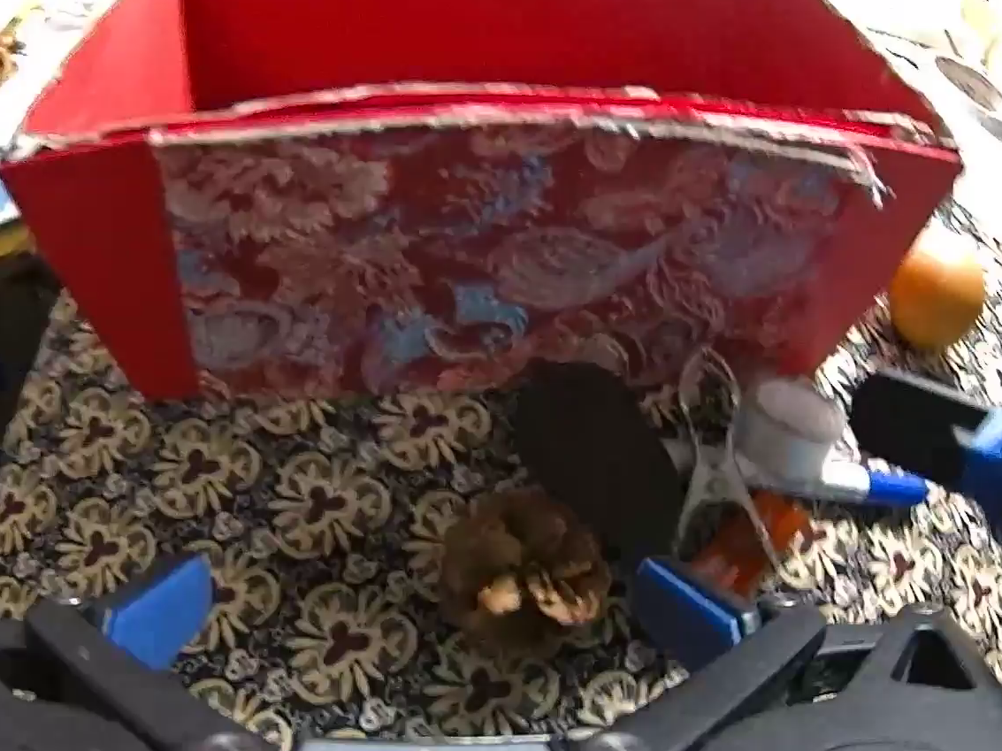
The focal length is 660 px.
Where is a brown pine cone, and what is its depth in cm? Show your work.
Location: (523, 570)
Endpoints: (440, 600), (592, 535)
Apparent span = sqrt((592 - 440)^2 + (600 - 535)^2) = 165 px
True span: about 5.0 cm
Distance = focal length * true span / apparent span = 660 * 5.0 / 165 = 20.0 cm
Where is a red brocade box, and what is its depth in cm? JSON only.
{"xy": [391, 143], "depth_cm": 15.3}
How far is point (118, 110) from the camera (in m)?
0.21
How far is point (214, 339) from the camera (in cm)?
21.9
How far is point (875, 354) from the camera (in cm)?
26.9
